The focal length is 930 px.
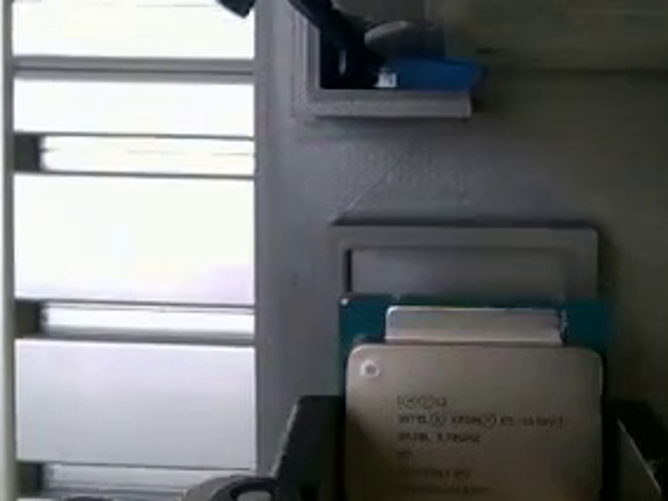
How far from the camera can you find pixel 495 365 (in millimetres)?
140

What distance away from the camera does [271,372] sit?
0.695 feet

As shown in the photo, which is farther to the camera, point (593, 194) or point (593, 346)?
point (593, 194)

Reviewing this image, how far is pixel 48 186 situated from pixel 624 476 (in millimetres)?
146

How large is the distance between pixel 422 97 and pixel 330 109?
17 millimetres

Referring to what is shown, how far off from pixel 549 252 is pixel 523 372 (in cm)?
5.5

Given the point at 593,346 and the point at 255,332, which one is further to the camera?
the point at 255,332

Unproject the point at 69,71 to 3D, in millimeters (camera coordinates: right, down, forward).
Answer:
(-61, -41, 214)

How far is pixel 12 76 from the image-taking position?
0.707 ft

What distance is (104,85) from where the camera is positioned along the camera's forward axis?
0.214 meters

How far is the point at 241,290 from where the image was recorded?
21.6 centimetres

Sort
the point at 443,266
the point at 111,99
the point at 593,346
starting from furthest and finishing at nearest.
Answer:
the point at 111,99 > the point at 443,266 > the point at 593,346

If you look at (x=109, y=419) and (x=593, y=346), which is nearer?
(x=593, y=346)

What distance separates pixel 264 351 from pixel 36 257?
58 mm

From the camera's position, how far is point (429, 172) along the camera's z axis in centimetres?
20.1

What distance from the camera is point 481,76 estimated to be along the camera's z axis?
7.61 inches

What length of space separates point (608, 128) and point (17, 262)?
13.8cm

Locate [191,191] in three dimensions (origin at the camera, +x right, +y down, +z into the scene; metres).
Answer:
(-0.032, -0.014, 0.214)

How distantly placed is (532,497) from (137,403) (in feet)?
0.370

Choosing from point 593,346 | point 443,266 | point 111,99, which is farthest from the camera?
point 111,99

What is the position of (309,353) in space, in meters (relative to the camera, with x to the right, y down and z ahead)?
(-0.005, 0.022, 0.209)

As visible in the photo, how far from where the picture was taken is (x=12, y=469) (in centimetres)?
22.9

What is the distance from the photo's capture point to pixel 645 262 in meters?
0.199
